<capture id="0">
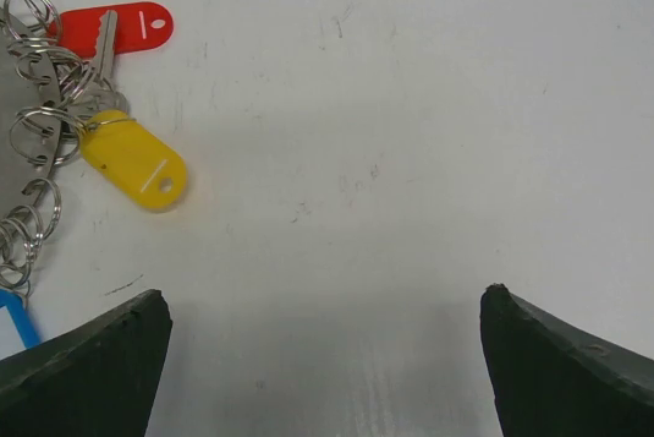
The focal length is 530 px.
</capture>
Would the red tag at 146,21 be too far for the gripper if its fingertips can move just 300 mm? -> No
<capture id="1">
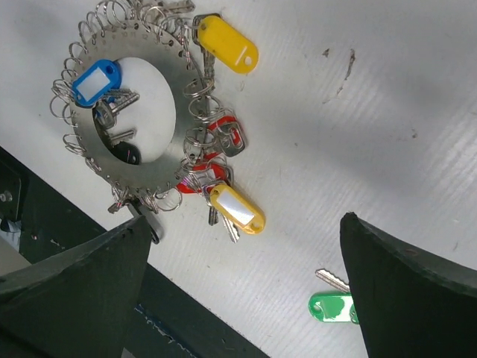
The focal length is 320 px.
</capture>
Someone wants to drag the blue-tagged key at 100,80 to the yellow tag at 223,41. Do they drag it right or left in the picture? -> right
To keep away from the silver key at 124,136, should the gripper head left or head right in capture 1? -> right
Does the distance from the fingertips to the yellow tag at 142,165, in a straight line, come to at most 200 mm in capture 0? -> Yes
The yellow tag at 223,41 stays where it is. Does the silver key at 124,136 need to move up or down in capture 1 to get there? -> up
